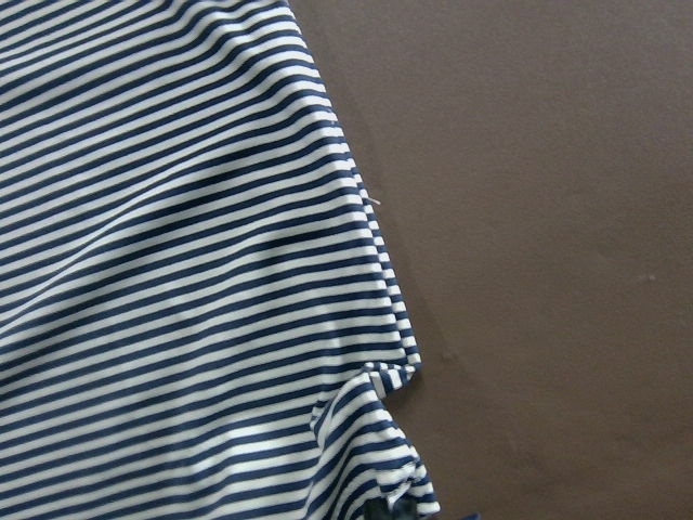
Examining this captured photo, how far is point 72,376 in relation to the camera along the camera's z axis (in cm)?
19.8

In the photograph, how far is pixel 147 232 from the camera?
195 millimetres

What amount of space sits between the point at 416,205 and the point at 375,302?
40 mm

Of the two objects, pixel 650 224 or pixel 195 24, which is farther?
pixel 195 24

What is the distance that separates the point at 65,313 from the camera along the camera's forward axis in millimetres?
195

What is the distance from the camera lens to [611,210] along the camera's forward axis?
7.00 inches

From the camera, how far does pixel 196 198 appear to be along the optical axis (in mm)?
196

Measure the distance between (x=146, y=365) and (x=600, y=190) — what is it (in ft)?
0.59

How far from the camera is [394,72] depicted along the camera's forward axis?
19.2 centimetres

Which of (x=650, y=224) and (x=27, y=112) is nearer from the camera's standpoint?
(x=650, y=224)

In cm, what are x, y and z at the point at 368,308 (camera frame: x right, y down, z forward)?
(0.8, 1.8, 18.2)

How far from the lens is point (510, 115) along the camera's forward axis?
0.606ft

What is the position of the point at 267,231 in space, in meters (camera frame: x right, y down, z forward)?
(-0.031, -0.010, 0.192)

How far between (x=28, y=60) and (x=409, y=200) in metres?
0.17

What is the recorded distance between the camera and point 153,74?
203 millimetres

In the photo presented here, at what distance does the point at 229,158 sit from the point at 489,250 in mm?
105

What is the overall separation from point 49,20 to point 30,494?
0.635ft

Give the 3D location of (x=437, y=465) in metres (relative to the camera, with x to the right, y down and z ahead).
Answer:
(0.032, 0.074, 0.179)

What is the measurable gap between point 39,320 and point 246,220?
89mm

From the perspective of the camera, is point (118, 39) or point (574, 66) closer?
point (574, 66)

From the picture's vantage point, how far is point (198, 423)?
0.622ft
